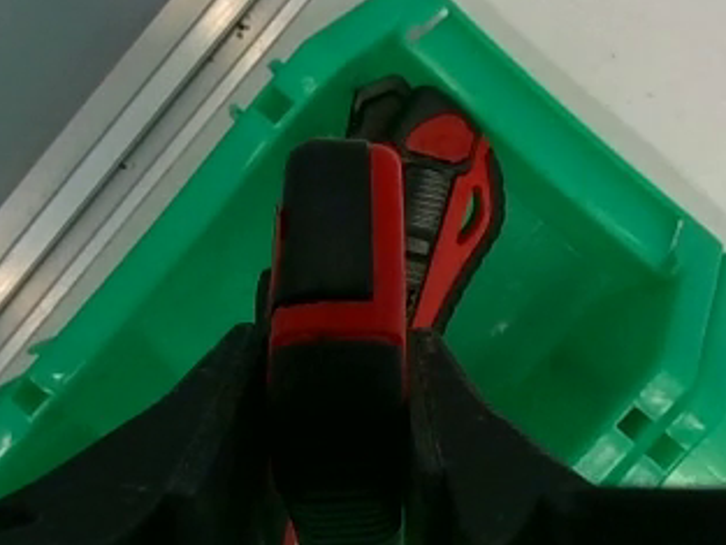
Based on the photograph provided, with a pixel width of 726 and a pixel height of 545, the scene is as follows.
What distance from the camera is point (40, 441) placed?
0.726 feet

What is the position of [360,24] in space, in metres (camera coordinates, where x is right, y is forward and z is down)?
(-0.001, 0.219, -0.061)

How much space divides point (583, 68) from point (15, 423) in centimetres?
19.1

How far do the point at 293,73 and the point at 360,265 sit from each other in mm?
97

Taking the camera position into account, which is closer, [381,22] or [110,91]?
[381,22]

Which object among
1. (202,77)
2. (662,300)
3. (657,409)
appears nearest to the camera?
(657,409)

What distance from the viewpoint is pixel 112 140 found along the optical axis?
31.2 centimetres

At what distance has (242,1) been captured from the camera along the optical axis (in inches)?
11.95

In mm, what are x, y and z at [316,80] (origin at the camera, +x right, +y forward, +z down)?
(-11, 208, -44)

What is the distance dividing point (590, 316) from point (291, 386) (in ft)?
0.573

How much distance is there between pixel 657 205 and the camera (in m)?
0.247

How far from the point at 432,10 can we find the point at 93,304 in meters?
0.117

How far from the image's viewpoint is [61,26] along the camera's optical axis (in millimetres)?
259

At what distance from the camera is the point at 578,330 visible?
27.6cm

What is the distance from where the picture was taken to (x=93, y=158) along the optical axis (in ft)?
1.026

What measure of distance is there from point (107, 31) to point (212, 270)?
8.5 cm

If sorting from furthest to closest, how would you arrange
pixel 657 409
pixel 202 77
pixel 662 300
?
pixel 202 77
pixel 662 300
pixel 657 409

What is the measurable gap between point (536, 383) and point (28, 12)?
0.582 feet

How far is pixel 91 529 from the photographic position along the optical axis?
0.228 ft

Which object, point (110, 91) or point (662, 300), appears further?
point (110, 91)

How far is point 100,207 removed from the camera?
316 millimetres

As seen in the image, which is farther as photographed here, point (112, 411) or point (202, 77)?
point (202, 77)

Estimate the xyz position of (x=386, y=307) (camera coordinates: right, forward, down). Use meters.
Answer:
(0.003, 0.120, 0.004)
